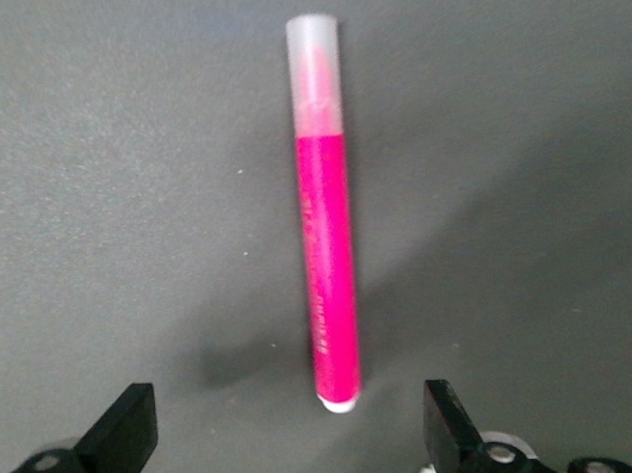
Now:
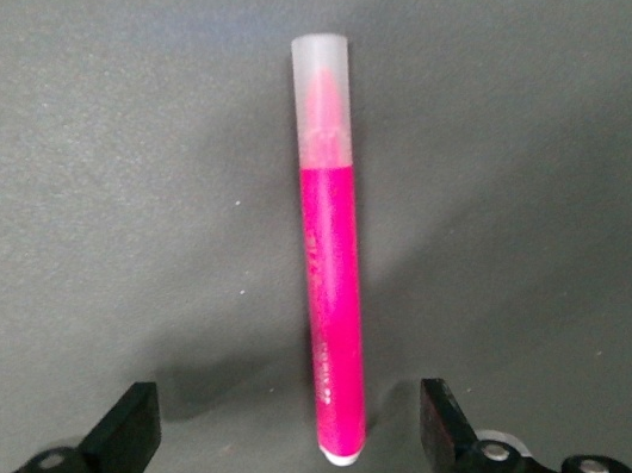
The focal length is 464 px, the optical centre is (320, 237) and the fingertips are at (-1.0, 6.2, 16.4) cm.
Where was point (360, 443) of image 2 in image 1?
[356, 392]
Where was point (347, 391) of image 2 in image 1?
[342, 342]
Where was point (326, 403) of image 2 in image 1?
[323, 353]
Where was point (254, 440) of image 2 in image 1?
[259, 395]
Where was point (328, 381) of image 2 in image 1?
[324, 333]
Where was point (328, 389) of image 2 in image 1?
[324, 340]
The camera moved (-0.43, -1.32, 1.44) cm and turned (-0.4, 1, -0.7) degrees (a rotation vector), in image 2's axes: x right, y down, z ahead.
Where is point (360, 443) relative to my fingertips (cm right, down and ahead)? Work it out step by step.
Same point in image 1: (356, 392)
Lens distortion: small
With the camera's turn undone = (356, 392) rotated by (0.4, -1, 0.7) degrees = (346, 389)
Disparity in y = 389 - 443 = -54 px
Pixels from centre = 389 - 237 = 152 px
Depth = (focal length × move down - pixels from centre × move ahead) / disparity = (464 × (-1.32) - 152 × 1.44) / (-54) = (-612.48 - 218.88) / (-54) = -831.36 / (-54) = 15.4 cm
Right of the camera = (x - centre x) × depth / focal length = (360 - 320) × 15.4 / 464 = 1.3 cm
Down from the camera = (y - centre y) × depth / focal length = (443 - 237) × 15.4 / 464 = 6.8 cm
Offset = (right, down, depth) - fingertips = (1.3, 6.8, 15.4) - (-1.0, 6.2, 16.4) = (2.3, 0.6, -1.0) cm
Between the fingers? maybe
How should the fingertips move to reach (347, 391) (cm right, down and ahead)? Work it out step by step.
Same point in image 1: (342, 342)
Lens distortion: small
With the camera's turn undone = (342, 342) rotated by (0.4, -1, 0.7) degrees = (333, 339)
Disparity in y = 339 - 391 = -52 px
Pixels from centre = 339 - 237 = 102 px
Depth = (focal length × move down - pixels from centre × move ahead) / disparity = (464 × (-1.32) - 102 × 1.44) / (-52) = (-612.48 - 146.88) / (-52) = -759.36 / (-52) = 14.6 cm
Right of the camera = (x - centre x) × depth / focal length = (347 - 320) × 14.6 / 464 = 0.8 cm
Down from the camera = (y - centre y) × depth / focal length = (391 - 237) × 14.6 / 464 = 4.8 cm
Offset = (right, down, depth) - fingertips = (0.8, 4.8, 14.6) - (-1.0, 6.2, 16.4) = (1.8, -1.4, -1.8) cm
Between the fingers? maybe
